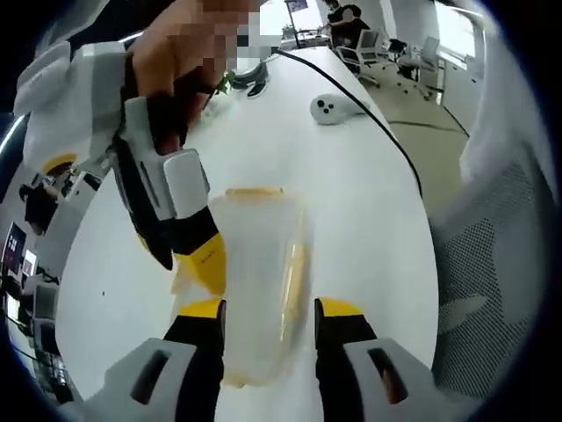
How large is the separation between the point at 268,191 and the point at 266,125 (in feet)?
0.669

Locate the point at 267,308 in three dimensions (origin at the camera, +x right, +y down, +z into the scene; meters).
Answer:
(-0.011, 0.106, 0.188)

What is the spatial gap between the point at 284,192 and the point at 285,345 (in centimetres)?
20.2

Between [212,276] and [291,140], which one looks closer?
[212,276]

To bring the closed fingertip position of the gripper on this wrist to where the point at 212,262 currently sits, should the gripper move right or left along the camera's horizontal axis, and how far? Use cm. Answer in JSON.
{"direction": "left", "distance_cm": 3.4}

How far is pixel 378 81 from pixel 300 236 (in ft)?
10.580

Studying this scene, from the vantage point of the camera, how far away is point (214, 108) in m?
0.570

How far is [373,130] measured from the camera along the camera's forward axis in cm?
30.5

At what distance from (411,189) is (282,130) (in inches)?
10.80

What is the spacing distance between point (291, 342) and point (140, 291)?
0.869 ft

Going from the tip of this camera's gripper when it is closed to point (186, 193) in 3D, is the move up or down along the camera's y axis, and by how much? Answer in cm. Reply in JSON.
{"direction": "up", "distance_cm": 5.9}

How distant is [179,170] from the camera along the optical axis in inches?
2.83

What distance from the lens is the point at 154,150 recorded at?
69 millimetres

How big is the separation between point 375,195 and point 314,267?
130 mm

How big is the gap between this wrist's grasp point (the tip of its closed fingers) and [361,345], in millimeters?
79

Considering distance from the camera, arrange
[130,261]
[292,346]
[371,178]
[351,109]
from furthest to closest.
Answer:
[351,109] → [130,261] → [371,178] → [292,346]

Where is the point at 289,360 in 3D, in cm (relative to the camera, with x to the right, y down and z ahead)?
(1.3, 15.5, 14.9)

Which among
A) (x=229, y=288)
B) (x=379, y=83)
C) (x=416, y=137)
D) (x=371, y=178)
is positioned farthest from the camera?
(x=379, y=83)

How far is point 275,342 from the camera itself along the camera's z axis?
165 millimetres

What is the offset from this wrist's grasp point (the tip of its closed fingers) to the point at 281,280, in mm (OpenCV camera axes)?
(7, 27, 78)

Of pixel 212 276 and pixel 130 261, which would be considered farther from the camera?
pixel 130 261

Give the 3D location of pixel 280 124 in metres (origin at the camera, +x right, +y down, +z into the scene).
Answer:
(0.007, -0.197, 0.382)

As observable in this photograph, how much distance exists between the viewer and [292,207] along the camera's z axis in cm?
25.4

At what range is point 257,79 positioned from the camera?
58.7 cm

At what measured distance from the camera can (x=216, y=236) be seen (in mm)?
97

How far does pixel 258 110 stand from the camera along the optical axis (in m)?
0.454

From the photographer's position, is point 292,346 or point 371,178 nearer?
point 292,346
